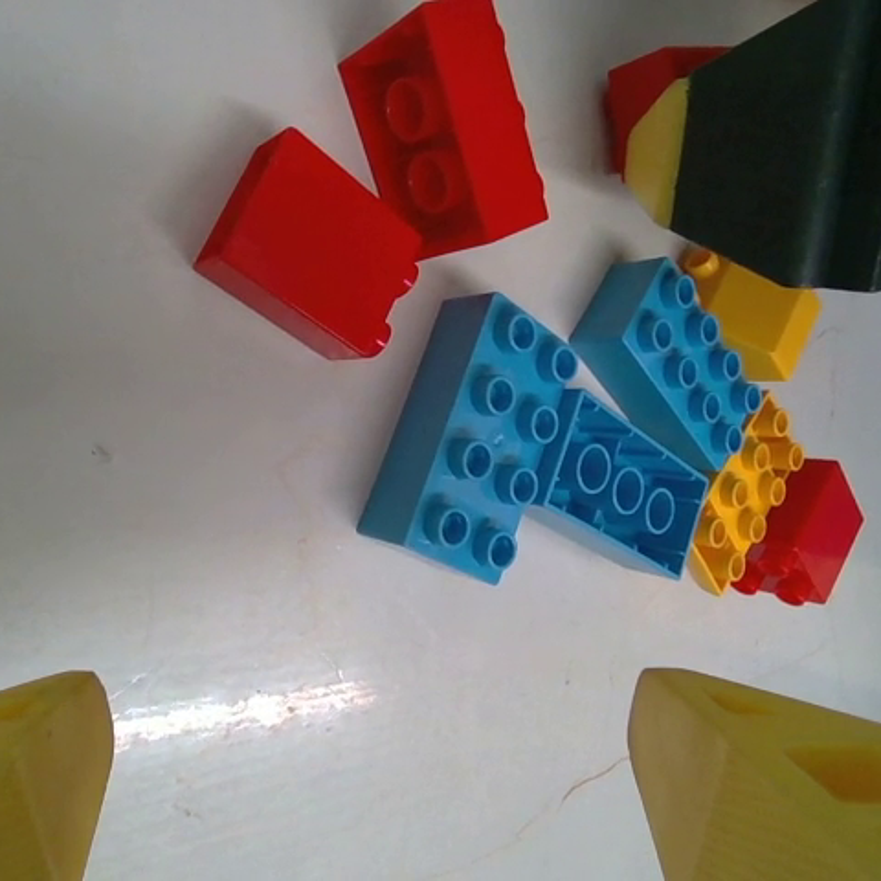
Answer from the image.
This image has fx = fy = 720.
The physical length of the blue brick @ [456, 485] comes to roughly 0.060 metres.
The width across the blue brick @ [456, 485] works out to 0.037 metres.
In the real scene, the blue brick @ [456, 485] and the light blue lego @ [646, 338] are separated by 0.074 metres, point to point.
The camera's distance to the light blue lego @ [646, 338] comes out to 0.194 metres.
